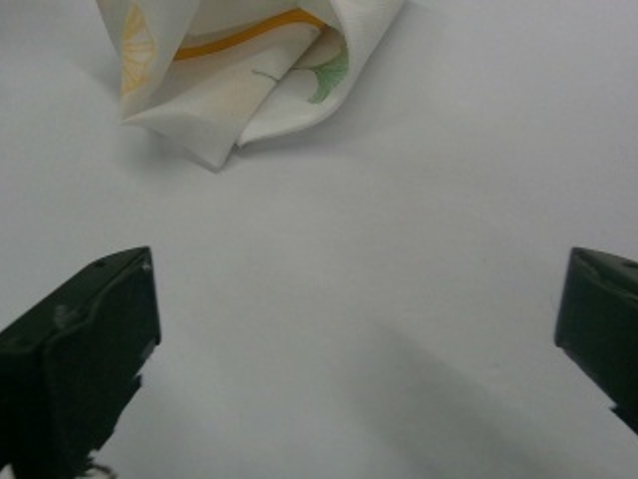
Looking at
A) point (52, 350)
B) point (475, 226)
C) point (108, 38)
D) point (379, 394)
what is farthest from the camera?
point (108, 38)

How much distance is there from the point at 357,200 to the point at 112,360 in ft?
0.399

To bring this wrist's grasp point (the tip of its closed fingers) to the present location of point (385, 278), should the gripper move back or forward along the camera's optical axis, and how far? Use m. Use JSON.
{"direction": "forward", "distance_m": 0.046}

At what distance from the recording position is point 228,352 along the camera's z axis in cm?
15.1

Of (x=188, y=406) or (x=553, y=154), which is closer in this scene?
(x=188, y=406)

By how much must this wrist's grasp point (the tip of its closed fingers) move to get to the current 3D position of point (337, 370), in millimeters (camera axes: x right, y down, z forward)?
(-2, 37, 31)

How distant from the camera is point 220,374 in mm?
147

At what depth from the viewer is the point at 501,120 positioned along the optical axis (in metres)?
0.193

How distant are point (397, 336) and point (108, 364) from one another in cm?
9.6

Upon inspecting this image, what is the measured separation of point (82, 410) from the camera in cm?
6.7

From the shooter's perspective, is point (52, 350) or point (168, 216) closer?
point (52, 350)

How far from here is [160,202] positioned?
193mm

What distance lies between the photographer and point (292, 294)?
0.160 meters

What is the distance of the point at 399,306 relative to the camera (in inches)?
5.99

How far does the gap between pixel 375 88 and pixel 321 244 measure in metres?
0.092

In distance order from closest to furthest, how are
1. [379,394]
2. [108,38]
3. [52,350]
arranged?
[52,350], [379,394], [108,38]

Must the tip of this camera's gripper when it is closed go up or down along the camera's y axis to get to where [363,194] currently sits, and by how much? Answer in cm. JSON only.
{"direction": "up", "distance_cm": 2.5}

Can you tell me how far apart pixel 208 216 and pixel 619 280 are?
148 millimetres

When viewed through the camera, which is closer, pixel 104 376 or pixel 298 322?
pixel 104 376

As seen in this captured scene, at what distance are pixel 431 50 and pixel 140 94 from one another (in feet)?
0.479

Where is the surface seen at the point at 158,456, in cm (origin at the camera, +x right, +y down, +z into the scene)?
(-5.1, 6.8, 13.6)

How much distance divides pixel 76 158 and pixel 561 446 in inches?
9.18

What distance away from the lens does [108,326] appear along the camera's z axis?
0.074 metres

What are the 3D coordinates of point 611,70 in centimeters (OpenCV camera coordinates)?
(13.8, -7.9, 20.3)

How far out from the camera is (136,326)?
3.27 inches

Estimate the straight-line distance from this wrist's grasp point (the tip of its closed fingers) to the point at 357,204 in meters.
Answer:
0.069

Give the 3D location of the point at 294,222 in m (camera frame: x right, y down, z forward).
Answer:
(-0.010, -0.007, 0.177)
